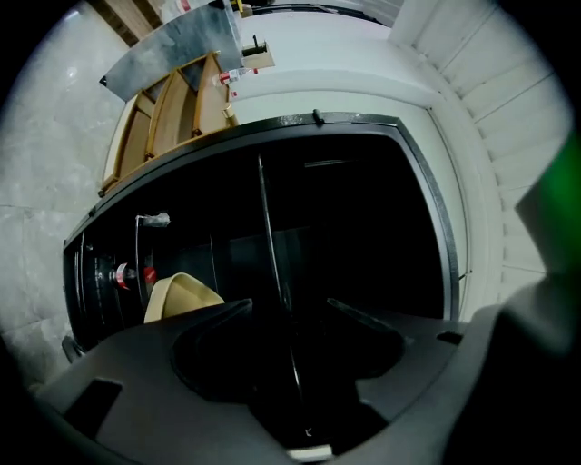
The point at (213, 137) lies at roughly 0.114 m from the camera.
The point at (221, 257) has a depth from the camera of 0.388 m.
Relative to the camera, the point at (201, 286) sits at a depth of 0.211 m.
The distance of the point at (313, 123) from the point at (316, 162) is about 0.043 m.
